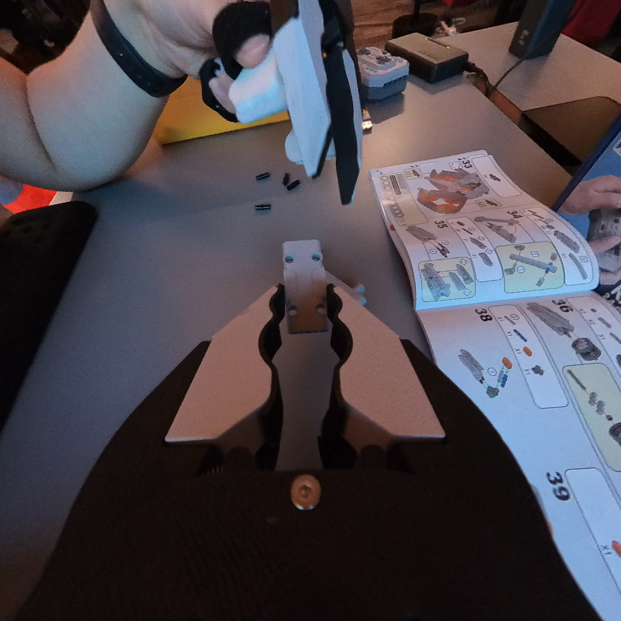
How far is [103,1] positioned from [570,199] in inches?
14.28

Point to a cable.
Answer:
(367, 125)

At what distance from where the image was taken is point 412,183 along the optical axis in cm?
26.9

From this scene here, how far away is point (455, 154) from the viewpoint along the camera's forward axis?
11.28 inches

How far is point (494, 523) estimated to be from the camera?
49 millimetres

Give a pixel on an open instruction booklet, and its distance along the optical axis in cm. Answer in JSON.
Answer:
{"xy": [487, 235], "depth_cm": 20.0}

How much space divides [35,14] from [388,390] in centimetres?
406.0

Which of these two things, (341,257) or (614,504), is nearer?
(614,504)

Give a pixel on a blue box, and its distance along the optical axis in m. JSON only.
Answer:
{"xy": [601, 168], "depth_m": 0.170}

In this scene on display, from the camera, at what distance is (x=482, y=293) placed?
0.188 meters

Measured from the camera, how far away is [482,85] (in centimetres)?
35.9

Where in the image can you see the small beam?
(359, 293)

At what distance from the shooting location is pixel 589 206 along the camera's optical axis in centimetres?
18.1

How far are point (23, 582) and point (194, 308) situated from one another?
18.1cm

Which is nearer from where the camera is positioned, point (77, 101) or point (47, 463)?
point (47, 463)

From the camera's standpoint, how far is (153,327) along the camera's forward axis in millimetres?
220

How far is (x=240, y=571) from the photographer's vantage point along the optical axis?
0.134ft

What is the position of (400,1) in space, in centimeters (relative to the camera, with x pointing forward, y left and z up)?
(283.5, -98.4, 335.9)

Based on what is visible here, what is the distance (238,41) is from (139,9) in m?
0.104

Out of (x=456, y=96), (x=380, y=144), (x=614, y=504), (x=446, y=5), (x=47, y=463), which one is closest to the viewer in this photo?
(x=614, y=504)

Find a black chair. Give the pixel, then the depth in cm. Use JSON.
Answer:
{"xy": [33, 268], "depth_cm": 24.4}

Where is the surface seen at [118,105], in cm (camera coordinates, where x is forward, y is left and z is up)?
(23.7, 17.5, 18.6)

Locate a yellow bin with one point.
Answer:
(201, 111)
